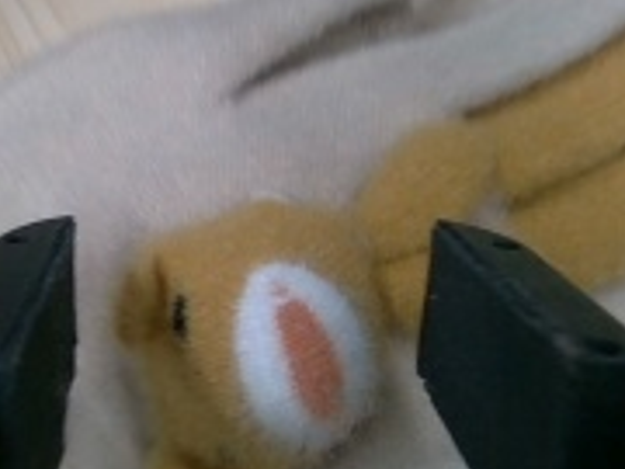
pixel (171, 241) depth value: 0.107 metres
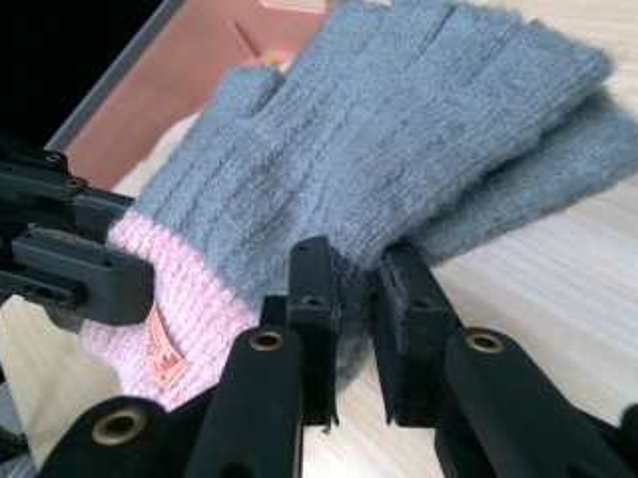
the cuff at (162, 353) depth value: 0.130 metres
